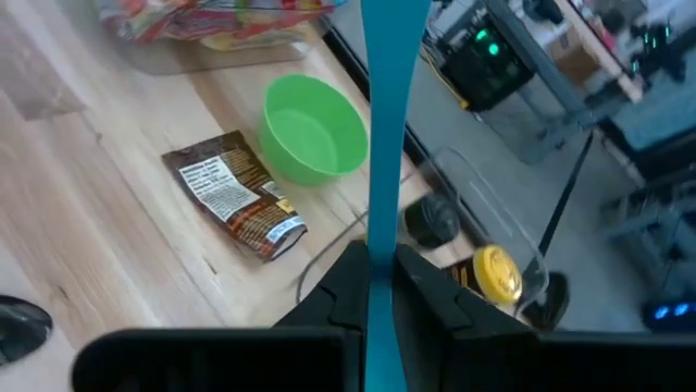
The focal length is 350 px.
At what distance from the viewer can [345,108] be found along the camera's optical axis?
1.292 feet

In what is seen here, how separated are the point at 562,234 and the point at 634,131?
265.6 cm

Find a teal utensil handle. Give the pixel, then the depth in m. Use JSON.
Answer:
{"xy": [383, 120], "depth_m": 0.085}

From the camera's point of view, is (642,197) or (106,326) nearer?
(106,326)

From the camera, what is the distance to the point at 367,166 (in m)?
0.431

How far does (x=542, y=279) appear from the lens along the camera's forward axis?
1.192ft

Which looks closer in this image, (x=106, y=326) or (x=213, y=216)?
(x=106, y=326)

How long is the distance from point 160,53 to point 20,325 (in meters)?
0.249

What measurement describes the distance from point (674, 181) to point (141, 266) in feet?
13.383

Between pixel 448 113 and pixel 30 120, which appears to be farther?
pixel 448 113

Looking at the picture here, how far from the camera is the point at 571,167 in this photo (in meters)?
3.553

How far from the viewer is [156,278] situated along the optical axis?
0.249 metres

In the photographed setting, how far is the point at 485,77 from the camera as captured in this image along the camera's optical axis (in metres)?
2.683

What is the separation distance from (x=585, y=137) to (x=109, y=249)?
516.1 centimetres

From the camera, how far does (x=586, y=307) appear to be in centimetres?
240.8

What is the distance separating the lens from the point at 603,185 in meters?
3.822

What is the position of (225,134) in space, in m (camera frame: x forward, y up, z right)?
(0.334, 0.060, -0.116)

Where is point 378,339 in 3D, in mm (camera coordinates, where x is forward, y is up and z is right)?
(96, -39, 8)
